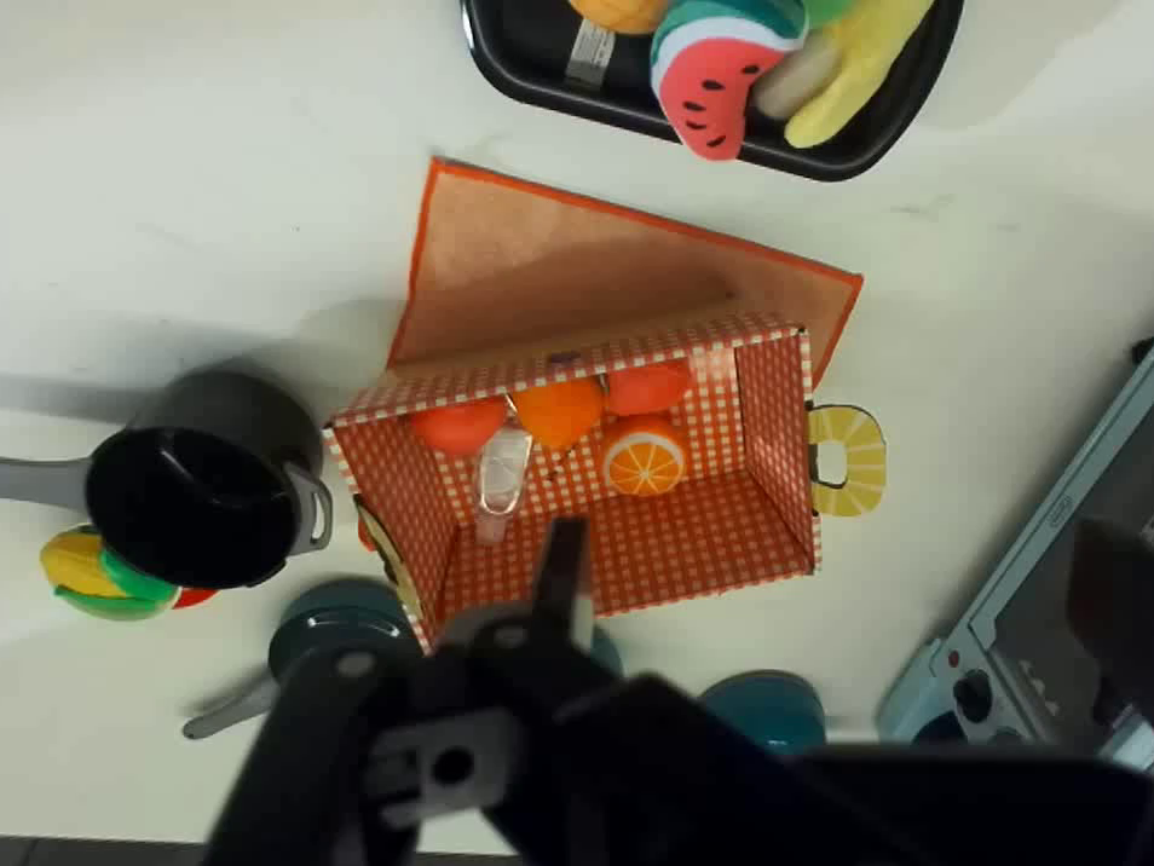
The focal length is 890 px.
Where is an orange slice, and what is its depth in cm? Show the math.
Pixel: (645, 461)
Endpoints: (604, 455), (688, 455)
Size in the image = 688 - 604 = 84 px
Real size: about 5.4 cm
Distance = focal length * real size / size in the image = 890 * 5.4 / 84 = 57.2 cm
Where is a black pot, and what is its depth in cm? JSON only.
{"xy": [198, 491], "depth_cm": 57.9}
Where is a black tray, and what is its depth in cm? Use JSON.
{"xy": [521, 50], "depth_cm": 46.5}
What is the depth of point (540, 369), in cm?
48.0
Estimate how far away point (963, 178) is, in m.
0.54
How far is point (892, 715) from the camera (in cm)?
78.4
